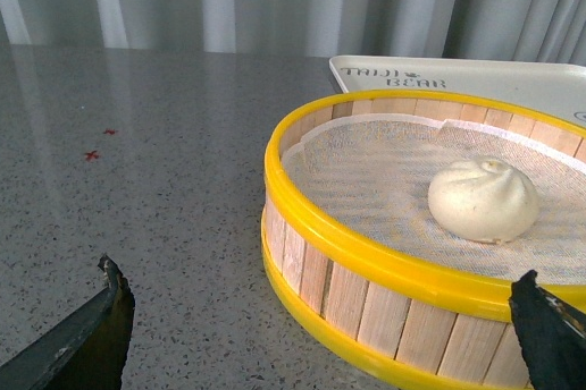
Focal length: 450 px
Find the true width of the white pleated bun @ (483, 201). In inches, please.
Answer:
2 in
